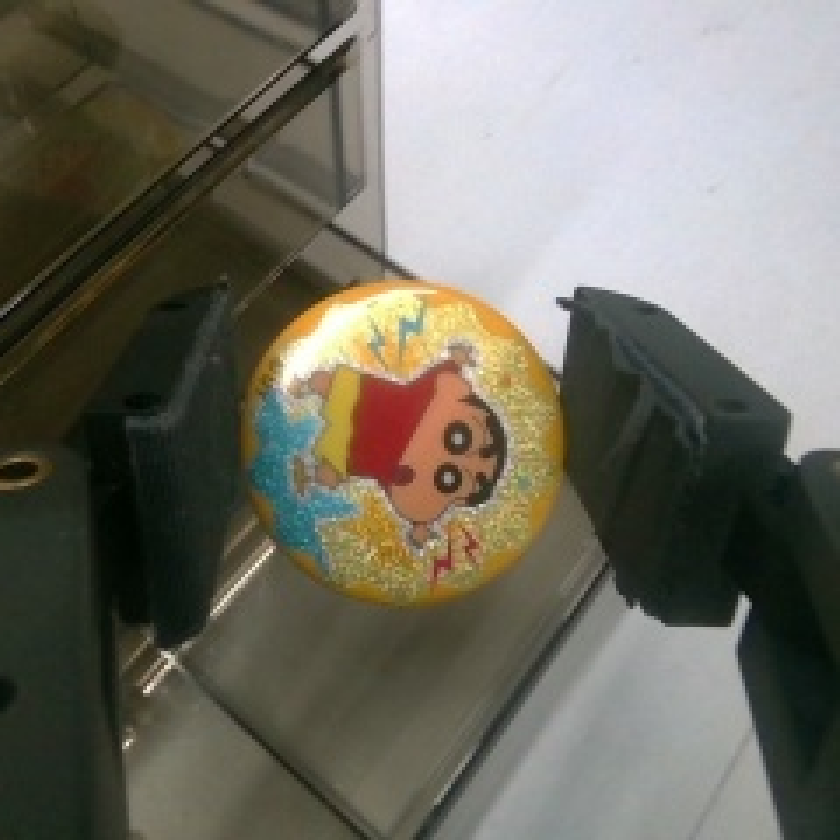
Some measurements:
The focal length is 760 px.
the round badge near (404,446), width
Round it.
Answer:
4 cm
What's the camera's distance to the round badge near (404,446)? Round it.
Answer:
10 cm
